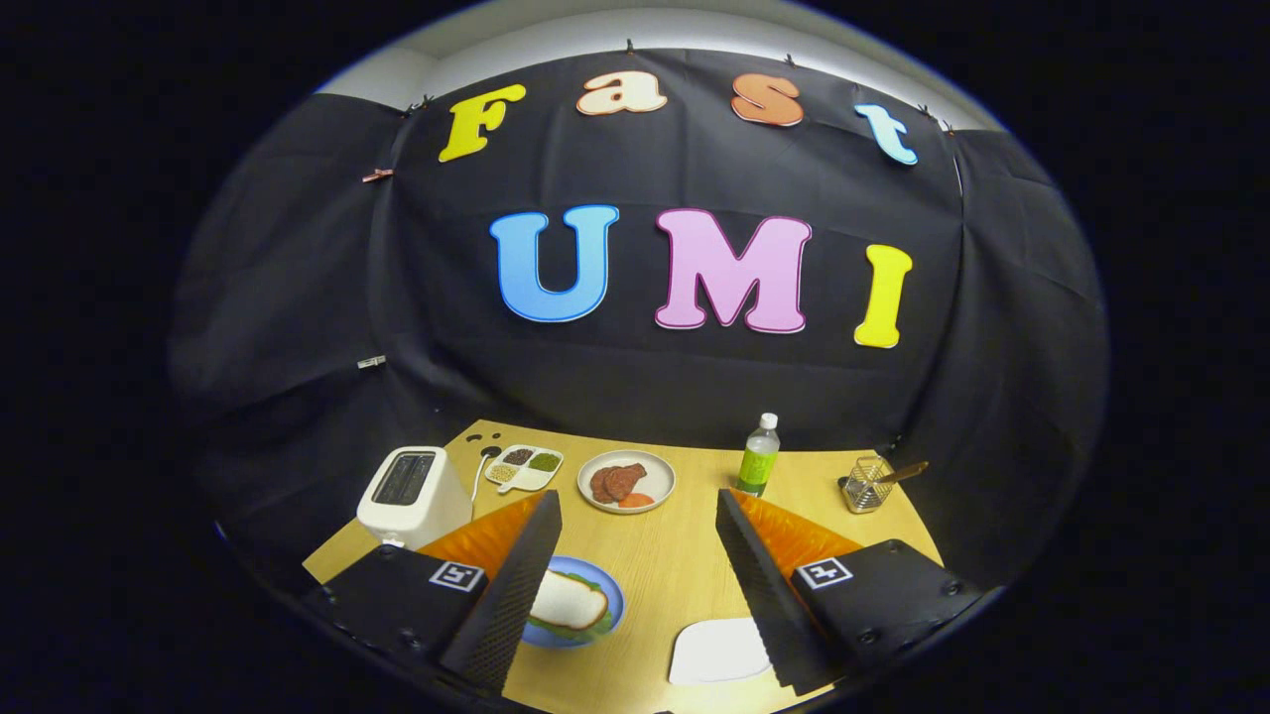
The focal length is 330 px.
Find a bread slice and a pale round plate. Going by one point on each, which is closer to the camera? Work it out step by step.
Bread slice: at (571, 606), depth ≈ 30.7 cm
Pale round plate: at (655, 484), depth ≈ 63.7 cm
Comparison: 30.7 < 63.7
Closer to the camera: bread slice
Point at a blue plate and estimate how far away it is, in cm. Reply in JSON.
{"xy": [562, 563], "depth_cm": 39.4}
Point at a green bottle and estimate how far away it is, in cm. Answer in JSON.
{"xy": [765, 442], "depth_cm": 53.4}
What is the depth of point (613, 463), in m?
0.700
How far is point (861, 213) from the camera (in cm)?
55.8
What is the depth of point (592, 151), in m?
0.592
